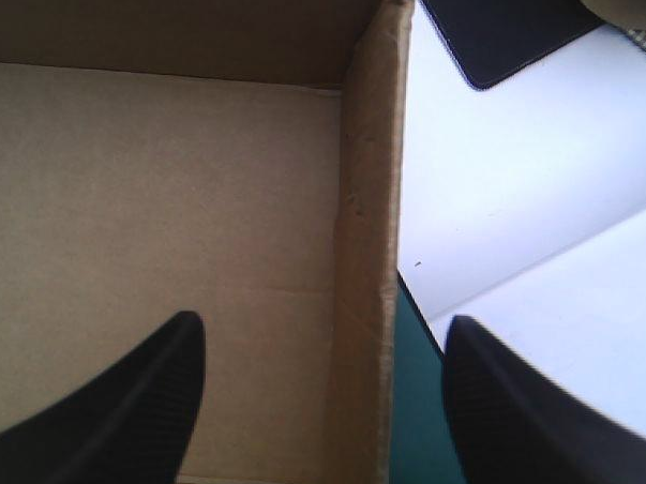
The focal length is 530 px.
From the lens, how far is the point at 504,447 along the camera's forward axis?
0.090 m

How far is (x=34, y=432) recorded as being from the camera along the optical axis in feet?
0.241

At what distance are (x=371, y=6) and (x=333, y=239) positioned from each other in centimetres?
10.7

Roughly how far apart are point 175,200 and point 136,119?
42 millimetres

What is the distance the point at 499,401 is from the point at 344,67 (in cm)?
16.2

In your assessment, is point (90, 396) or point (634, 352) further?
point (634, 352)

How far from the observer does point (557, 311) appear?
0.814 ft

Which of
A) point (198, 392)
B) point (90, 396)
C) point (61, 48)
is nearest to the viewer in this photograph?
point (90, 396)

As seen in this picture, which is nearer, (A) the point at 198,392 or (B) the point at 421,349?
(A) the point at 198,392

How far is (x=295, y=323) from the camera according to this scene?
0.241 meters

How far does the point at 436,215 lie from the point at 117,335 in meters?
0.155

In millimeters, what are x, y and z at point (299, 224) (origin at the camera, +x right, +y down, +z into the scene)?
(-11, -8, 242)

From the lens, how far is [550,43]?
253 mm

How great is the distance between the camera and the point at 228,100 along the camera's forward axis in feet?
0.796

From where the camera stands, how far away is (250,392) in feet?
0.787

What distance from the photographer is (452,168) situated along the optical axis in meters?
0.250

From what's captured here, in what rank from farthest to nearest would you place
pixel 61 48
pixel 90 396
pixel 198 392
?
1. pixel 61 48
2. pixel 198 392
3. pixel 90 396

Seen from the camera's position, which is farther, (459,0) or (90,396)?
(459,0)

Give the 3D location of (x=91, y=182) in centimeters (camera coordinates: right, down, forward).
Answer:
(-10.6, -2.7, 24.1)

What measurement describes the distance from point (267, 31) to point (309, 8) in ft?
0.084

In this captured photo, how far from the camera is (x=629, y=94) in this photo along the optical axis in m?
0.252

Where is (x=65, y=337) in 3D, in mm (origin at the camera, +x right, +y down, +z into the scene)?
(-114, 42, 239)

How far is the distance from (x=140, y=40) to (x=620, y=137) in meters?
0.219
